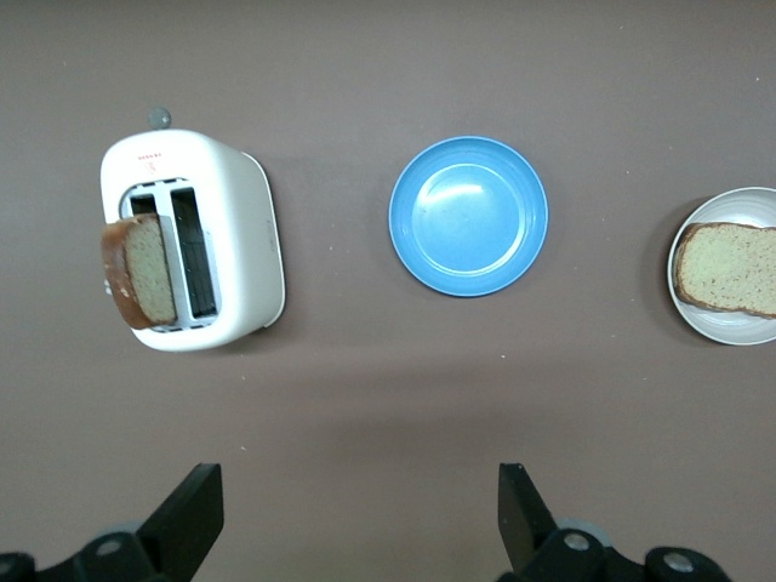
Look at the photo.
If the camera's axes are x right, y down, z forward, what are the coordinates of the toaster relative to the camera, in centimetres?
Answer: (-18.1, -10.5, 45.8)
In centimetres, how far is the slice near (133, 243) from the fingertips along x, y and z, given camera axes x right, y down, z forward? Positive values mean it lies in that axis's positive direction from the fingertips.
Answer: (-21.8, -11.0, 25.0)
